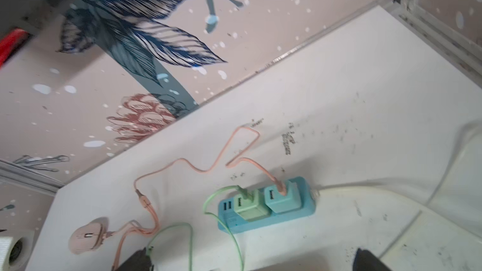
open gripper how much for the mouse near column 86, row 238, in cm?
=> Somewhere near 6.2 cm.
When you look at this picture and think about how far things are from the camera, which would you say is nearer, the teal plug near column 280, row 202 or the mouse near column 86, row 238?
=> The teal plug is nearer the lens.
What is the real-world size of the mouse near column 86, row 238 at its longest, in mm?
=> 91 mm end to end.
